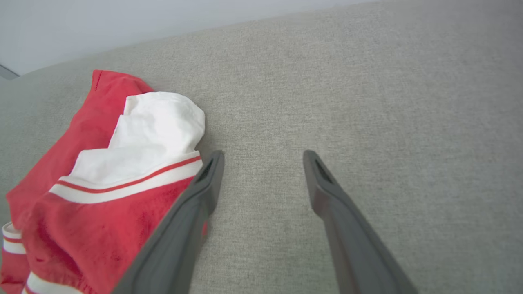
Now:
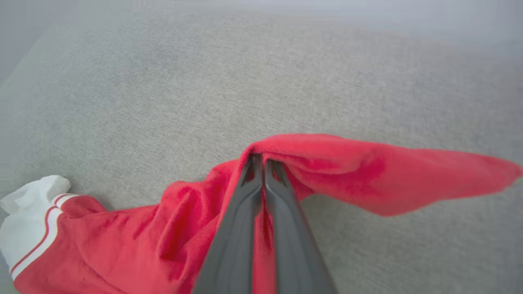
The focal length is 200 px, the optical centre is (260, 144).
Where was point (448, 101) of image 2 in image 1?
[270, 42]
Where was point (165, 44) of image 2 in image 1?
[73, 81]
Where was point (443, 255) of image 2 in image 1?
[280, 125]
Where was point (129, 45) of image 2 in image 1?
[44, 94]
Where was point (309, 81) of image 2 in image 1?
[178, 64]
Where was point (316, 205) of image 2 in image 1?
hidden
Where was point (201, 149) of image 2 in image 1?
hidden
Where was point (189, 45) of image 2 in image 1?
[91, 76]
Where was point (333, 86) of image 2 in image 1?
[194, 61]
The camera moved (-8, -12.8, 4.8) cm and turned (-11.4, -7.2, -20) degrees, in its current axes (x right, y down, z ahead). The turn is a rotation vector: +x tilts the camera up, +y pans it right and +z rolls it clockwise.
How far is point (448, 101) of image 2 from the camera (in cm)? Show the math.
In image 1: (270, 42)
Lens distortion: too large to triangulate
Depth by eye: about 18.4 cm
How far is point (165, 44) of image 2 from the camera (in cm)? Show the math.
In image 1: (73, 81)
Lens distortion: too large to triangulate
Depth by eye: about 28.2 cm
